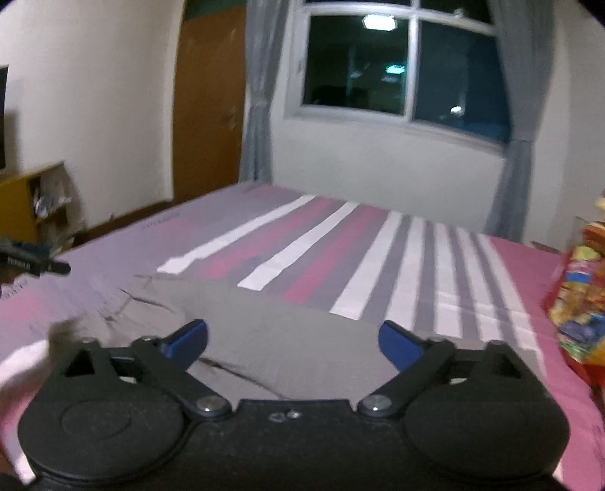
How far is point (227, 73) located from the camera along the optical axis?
173.9 cm

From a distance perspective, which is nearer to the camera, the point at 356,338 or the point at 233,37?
the point at 356,338

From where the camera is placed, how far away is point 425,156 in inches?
61.90

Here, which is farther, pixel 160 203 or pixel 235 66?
pixel 160 203

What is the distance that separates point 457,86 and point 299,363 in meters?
1.882

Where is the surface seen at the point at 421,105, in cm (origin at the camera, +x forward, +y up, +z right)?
(148.5, 100.6, 78.8)

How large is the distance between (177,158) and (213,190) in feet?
1.625

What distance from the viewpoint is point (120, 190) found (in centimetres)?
189.1

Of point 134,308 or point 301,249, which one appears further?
point 301,249

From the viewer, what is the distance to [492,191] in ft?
4.820

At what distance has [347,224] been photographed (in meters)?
0.952

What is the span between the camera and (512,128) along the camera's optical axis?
1.253 m

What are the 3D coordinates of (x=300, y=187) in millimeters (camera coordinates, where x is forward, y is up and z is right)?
(1940, 524, 5)

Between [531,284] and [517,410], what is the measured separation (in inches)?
35.66

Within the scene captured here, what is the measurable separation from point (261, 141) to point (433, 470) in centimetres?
196.5

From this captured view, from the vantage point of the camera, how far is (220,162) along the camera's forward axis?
6.747 ft

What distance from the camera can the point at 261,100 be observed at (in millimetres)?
1651
